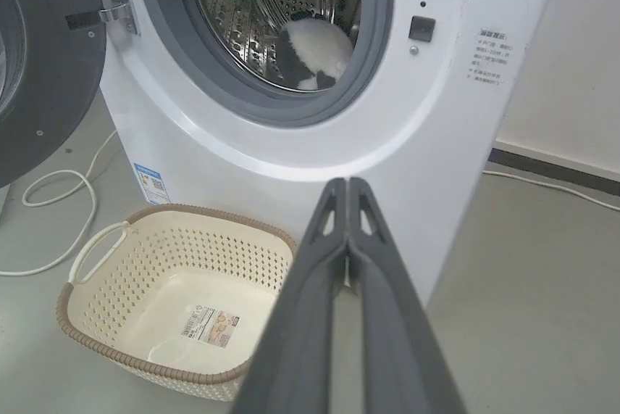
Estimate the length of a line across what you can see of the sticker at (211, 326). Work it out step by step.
Actual size ≈ 7.8 cm
Edges: (189, 319), (232, 333)
Size in the image = √((232 - 189)² + (333 - 319)²) = 45 px
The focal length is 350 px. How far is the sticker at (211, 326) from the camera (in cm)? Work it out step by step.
Depth = focal length · actual size / size in the image = 350 · 7.8 / 45 = 60.7 cm
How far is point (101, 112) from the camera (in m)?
1.09
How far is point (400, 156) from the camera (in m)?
0.41
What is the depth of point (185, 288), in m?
0.64
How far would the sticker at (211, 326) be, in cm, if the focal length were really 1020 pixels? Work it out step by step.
Depth = focal length · actual size / size in the image = 1020 · 7.8 / 45 = 176.8 cm
